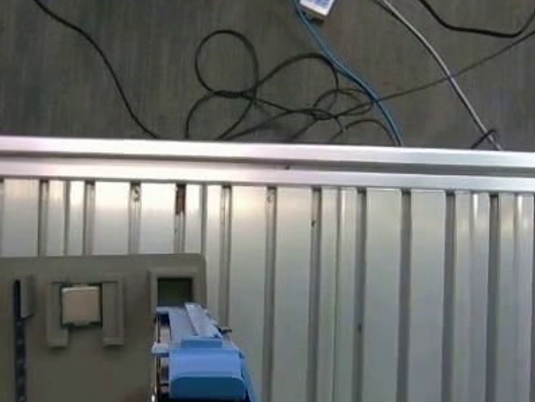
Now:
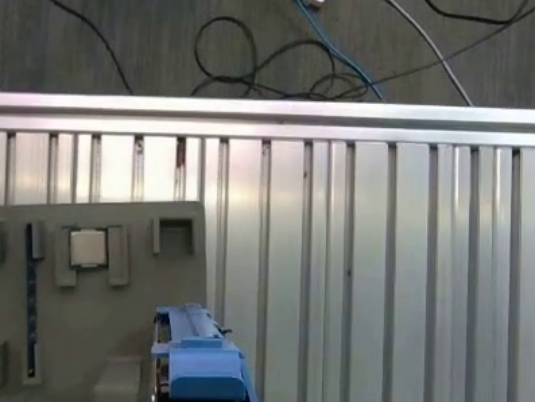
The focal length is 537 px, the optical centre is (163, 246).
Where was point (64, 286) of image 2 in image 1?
[54, 347]
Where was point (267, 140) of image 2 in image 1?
[272, 187]
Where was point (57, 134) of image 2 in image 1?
[48, 180]
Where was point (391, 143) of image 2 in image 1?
[405, 190]
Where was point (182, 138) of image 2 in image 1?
[182, 184]
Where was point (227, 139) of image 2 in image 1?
[229, 186]
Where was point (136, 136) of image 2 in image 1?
[133, 183]
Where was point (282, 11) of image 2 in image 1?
[284, 24]
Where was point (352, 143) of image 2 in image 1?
[363, 190]
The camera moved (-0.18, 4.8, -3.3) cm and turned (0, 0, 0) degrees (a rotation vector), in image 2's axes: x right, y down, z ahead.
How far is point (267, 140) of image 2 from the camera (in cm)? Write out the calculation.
Same point in image 1: (272, 187)
Lens distortion: small
With the camera's turn undone = (272, 187) rotated by (0, 0, 0) degrees = (272, 187)
Parallax in y = 187 - 140 = 47 px
Pixels from centre = 187 - 246 = -59 px
Depth = (focal length × move down - pixels from centre × move ahead) / parallax = (537 × 4.8 - (-59) × (-3.3)) / 47 = (2577.6 - 194.7) / 47 = 2382.9 / 47 = 50.7 cm
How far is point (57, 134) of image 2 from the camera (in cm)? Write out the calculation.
Same point in image 1: (48, 180)
Lens distortion: small
With the camera's turn undone = (48, 180) rotated by (0, 0, 0) degrees = (48, 180)
Parallax in y = 180 - 134 = 46 px
Pixels from centre = 180 - 246 = -66 px
Depth = (focal length × move down - pixels from centre × move ahead) / parallax = (537 × 4.8 - (-66) × (-3.3)) / 46 = (2577.6 - 217.8) / 46 = 2359.8 / 46 = 51.3 cm
